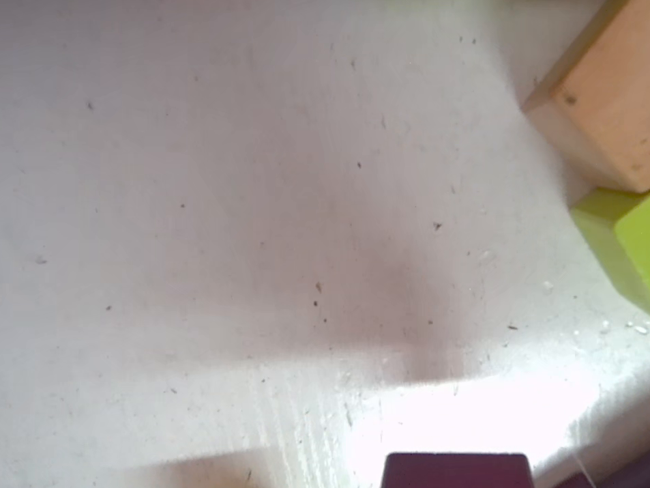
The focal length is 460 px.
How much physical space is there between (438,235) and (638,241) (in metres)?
0.05

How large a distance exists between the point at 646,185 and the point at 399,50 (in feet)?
0.21

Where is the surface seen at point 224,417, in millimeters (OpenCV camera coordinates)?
(-26, 47, 141)

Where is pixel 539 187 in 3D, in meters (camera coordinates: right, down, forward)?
(0.056, -0.014, 0.111)

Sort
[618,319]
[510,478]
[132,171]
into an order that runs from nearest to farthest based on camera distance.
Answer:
[510,478] < [618,319] < [132,171]

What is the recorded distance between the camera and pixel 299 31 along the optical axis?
0.12m

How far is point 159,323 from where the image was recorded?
13.9cm

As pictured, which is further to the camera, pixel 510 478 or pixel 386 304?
pixel 386 304

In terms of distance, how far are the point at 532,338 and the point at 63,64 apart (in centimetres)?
13.3

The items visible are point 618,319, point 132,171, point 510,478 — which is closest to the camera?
point 510,478

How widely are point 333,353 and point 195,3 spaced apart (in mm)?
87

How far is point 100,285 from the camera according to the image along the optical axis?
14.0 centimetres

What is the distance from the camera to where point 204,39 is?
0.12 meters

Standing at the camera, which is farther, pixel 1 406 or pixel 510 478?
pixel 1 406

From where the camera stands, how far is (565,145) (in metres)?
0.10

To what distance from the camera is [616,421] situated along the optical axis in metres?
0.12

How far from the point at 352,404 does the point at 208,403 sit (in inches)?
1.58

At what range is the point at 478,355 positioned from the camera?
123mm

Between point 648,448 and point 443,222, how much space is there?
9.2cm

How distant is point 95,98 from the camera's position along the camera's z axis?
0.13 meters

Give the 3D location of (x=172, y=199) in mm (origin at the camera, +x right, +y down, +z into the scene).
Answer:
(-36, -10, 132)

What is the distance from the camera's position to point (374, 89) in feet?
0.38

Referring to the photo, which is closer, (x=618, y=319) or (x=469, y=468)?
(x=469, y=468)
